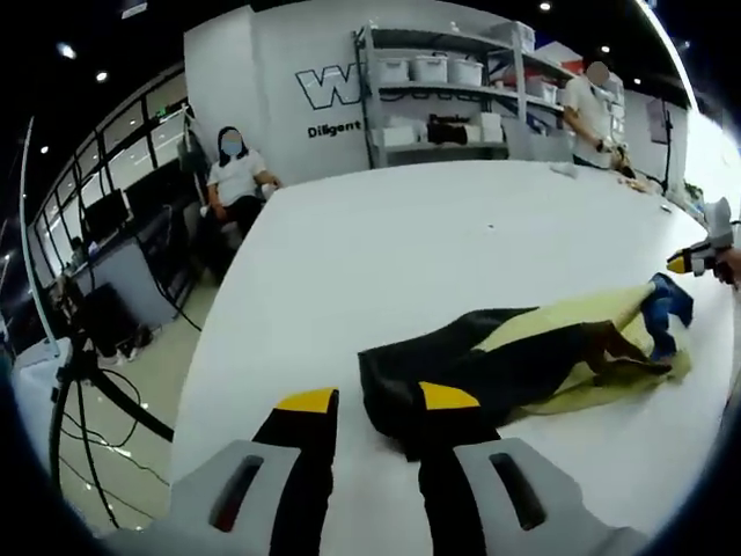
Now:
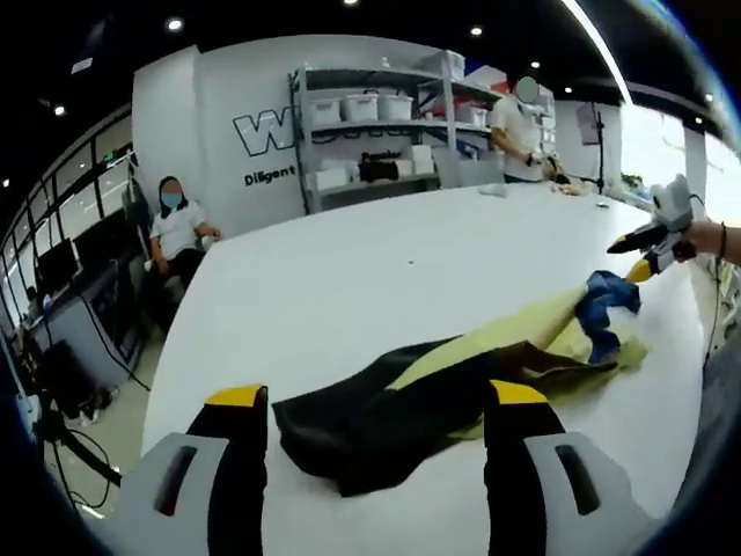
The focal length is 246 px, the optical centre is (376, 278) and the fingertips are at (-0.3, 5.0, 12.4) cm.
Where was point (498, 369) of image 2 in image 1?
[580, 346]
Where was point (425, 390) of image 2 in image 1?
[510, 357]
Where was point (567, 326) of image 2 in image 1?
[634, 319]
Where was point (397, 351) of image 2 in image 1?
[479, 312]
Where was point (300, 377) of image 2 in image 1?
[364, 332]
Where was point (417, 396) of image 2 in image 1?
[503, 362]
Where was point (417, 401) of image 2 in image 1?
[501, 367]
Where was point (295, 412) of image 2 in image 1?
[384, 362]
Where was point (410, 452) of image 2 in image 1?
[485, 420]
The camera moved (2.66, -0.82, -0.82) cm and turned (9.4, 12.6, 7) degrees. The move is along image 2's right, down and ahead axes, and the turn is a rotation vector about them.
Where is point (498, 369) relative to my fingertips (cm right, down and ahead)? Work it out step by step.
Match in image 1: (580, 346)
Lens distortion: too large to triangulate
Estimated depth ≈ 15.6 cm
Right of the camera ≈ 9.0 cm
Down from the camera ≈ 6.7 cm
Offset = (right, down, depth) - fingertips = (9.0, 6.7, 15.6) - (-0.3, 5.0, 12.4) = (9.3, 1.7, 3.2) cm
Is that point where the fingertips would close? no
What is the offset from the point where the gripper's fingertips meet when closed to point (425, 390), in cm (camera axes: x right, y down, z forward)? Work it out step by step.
Match in image 1: (510, 357)
Lens distortion: too large to triangulate
Estimated depth ≈ 17.2 cm
Right of the camera ≈ 3.8 cm
Down from the camera ≈ 8.6 cm
Offset = (right, down, depth) - fingertips = (3.8, 8.6, 17.2) - (-0.3, 5.0, 12.4) = (4.1, 3.6, 4.8) cm
Is that point where the fingertips would close? no
